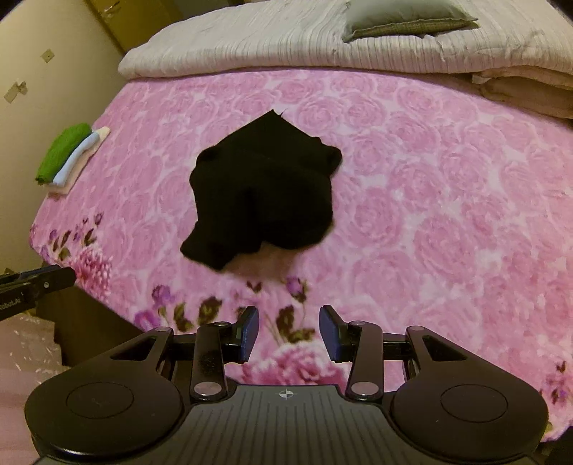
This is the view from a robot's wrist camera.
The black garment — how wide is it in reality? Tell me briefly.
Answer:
Something like 24.1 cm.
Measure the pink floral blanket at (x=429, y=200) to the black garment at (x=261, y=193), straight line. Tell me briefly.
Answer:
approx 32.5 cm
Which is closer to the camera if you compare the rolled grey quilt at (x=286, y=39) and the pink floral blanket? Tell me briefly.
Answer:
Closer: the pink floral blanket
